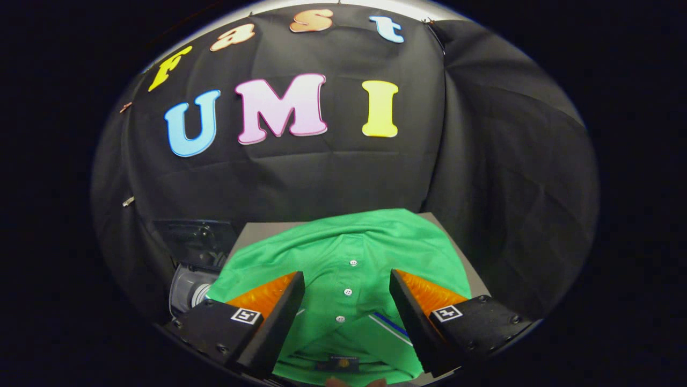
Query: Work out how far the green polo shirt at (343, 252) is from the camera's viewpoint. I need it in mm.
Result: Its depth is about 234 mm.
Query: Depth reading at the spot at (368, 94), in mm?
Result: Its depth is about 580 mm.
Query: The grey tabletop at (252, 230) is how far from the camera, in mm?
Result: The camera is 305 mm from the grey tabletop at (252, 230).
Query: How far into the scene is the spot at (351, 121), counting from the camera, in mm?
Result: I'd say 626 mm.
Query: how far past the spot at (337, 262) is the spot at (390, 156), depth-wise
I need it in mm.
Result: 518 mm behind.
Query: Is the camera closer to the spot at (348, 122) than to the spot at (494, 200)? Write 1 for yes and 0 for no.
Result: 0
